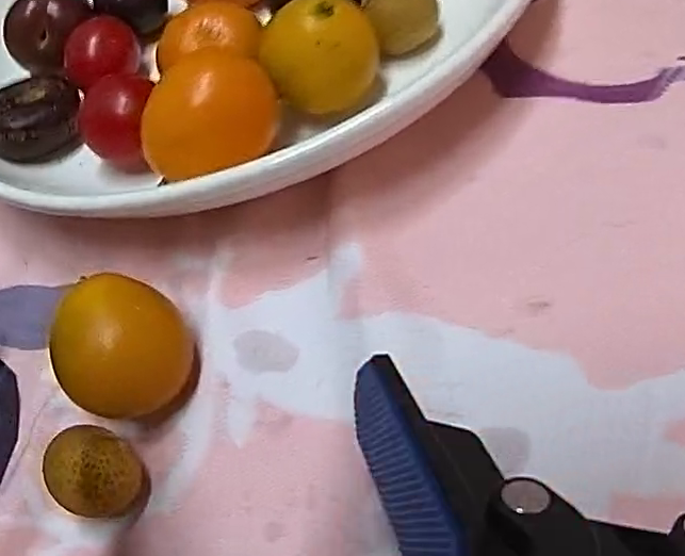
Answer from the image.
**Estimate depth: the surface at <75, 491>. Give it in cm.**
14.4 cm.

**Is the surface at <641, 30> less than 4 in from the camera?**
Nope.

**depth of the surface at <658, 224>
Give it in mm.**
158 mm.

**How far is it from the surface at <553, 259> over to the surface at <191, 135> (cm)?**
10.1 cm.

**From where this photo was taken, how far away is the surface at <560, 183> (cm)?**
17.4 cm.

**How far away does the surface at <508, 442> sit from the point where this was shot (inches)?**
5.6 in.

